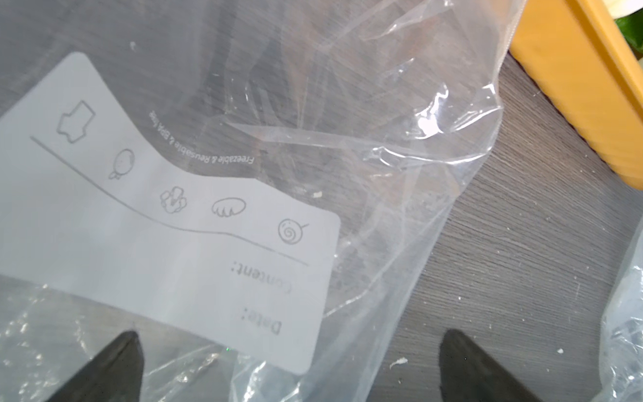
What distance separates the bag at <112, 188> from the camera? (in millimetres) 131 millimetres
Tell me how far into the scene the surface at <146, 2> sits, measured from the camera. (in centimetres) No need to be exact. 12 centimetres
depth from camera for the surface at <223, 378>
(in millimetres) 179 millimetres
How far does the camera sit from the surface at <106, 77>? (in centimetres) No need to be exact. 12 centimetres
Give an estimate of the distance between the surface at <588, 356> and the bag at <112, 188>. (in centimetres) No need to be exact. 47 centimetres
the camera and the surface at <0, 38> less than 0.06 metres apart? no
